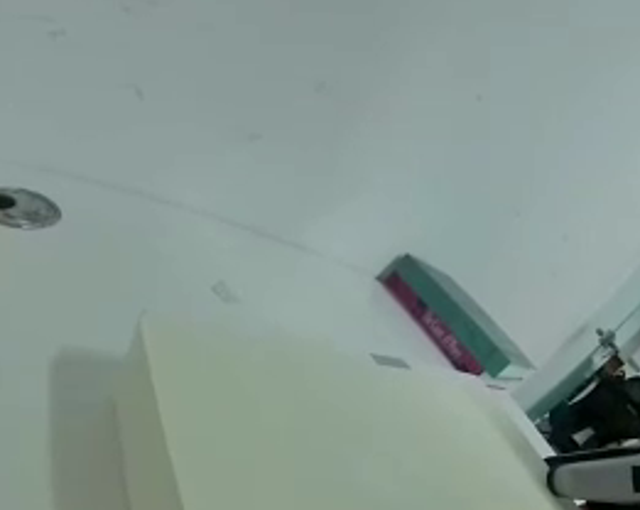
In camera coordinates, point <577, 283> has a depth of 1.170 m.
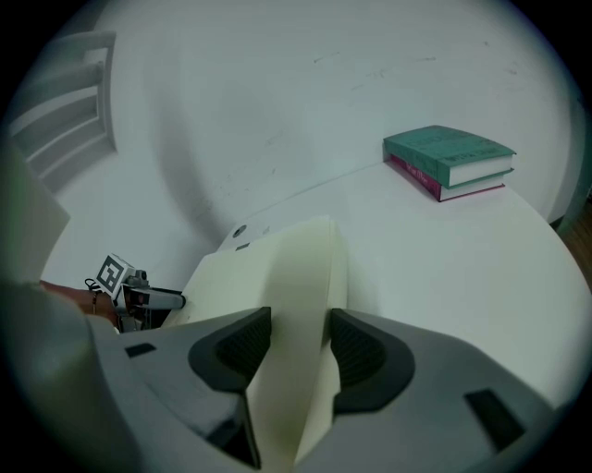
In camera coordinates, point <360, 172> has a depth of 0.362 m.
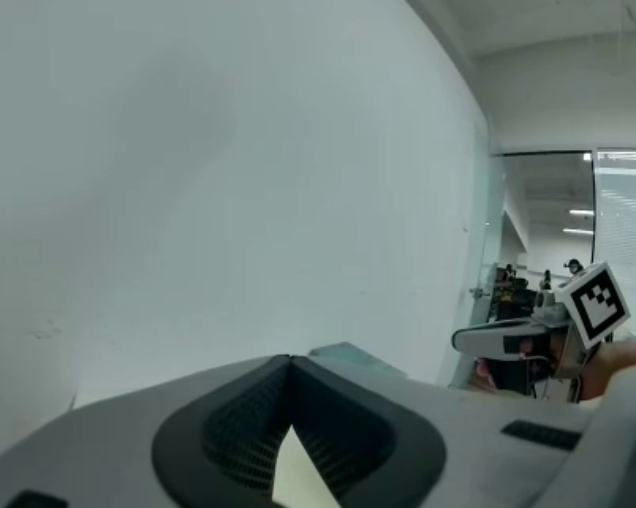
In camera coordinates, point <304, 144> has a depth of 0.623 m.
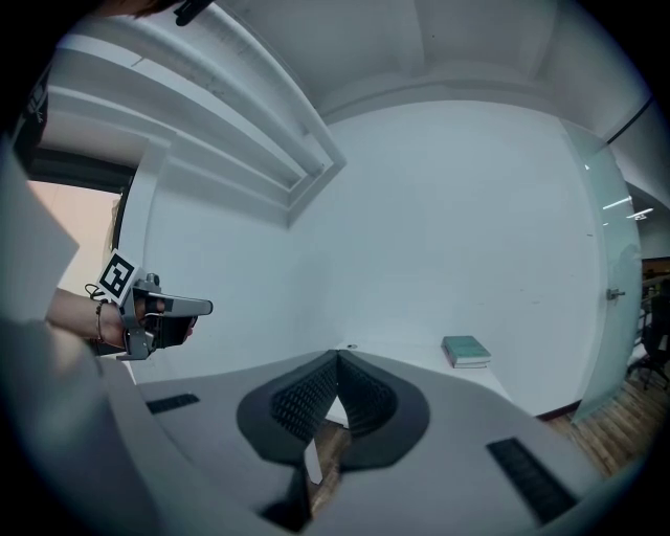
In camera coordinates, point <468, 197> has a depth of 0.748 m.
